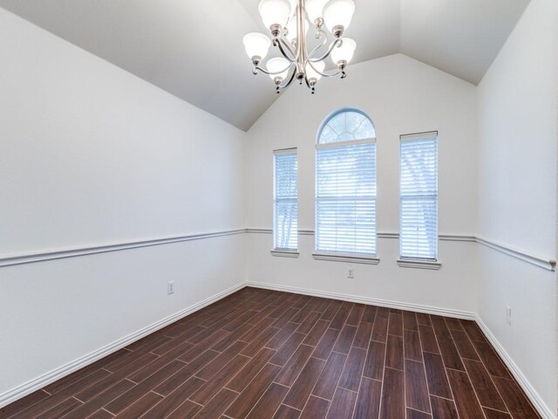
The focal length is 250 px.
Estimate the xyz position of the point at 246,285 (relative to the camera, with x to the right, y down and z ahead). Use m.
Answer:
(-0.52, 1.20, 4.02)

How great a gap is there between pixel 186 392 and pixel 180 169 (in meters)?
2.10

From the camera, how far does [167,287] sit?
8.88 ft

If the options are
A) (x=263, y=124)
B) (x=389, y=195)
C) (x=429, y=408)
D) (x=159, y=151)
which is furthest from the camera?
(x=263, y=124)

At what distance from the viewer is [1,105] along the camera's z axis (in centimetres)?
158

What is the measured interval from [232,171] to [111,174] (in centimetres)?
177

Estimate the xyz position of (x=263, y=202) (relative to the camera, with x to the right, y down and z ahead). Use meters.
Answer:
(-0.24, -0.10, 3.92)

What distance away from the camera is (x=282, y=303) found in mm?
3303

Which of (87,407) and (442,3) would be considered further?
(442,3)

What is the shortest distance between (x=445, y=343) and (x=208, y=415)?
2.09 metres

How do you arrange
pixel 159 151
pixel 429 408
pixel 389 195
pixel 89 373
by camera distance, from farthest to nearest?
pixel 389 195 → pixel 159 151 → pixel 89 373 → pixel 429 408

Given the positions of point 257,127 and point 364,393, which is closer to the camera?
point 364,393

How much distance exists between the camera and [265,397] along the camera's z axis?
5.43 ft

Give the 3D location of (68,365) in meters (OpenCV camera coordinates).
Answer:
(-1.56, 1.15, 1.88)

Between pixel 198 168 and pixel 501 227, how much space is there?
3.11 m

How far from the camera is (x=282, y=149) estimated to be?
378 centimetres

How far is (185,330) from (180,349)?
0.36 meters

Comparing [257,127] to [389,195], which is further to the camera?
[257,127]

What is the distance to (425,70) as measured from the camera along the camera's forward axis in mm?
2916

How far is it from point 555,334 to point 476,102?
2330 millimetres

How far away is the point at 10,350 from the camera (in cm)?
161

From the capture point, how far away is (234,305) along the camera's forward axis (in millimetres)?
3223

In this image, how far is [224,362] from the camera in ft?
6.68
